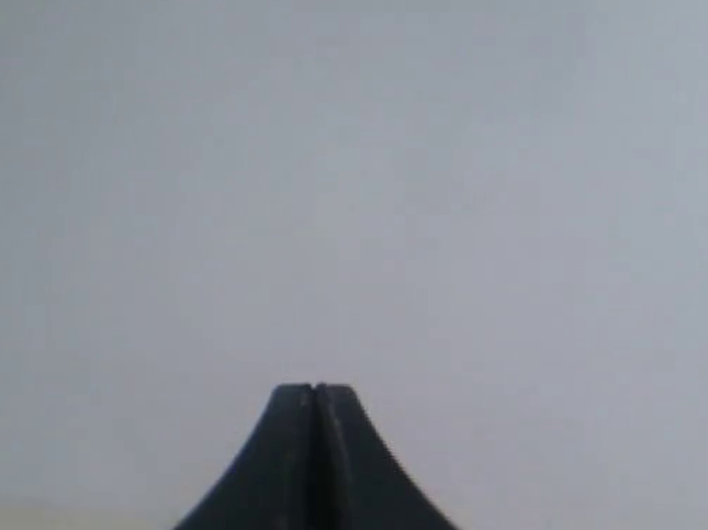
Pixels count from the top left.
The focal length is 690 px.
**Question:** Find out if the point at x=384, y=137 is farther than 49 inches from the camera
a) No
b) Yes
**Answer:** a

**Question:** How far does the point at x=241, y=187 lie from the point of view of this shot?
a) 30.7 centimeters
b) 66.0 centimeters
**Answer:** b

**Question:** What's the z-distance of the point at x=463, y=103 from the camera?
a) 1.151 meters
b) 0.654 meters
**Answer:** b

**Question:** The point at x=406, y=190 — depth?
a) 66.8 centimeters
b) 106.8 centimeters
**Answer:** a

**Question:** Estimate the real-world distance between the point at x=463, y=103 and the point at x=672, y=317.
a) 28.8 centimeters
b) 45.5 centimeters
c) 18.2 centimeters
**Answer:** a

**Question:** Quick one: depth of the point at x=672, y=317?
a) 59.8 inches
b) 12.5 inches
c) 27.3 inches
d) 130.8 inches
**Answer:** c

